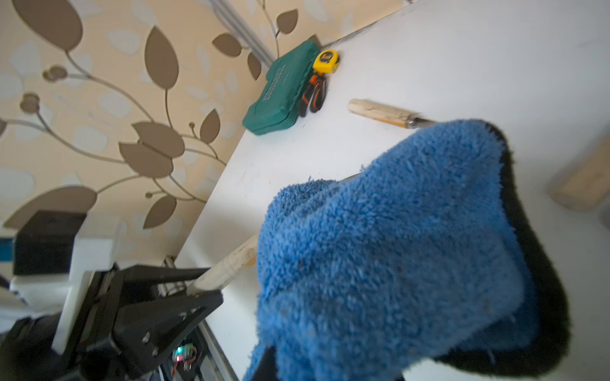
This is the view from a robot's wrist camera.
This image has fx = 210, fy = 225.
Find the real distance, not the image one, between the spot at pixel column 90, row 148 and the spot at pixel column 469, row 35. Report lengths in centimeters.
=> 84.2 centimetres
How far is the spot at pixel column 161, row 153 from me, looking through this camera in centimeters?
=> 64.8 centimetres
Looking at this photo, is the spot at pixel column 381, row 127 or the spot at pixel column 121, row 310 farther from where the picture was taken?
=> The spot at pixel column 381, row 127
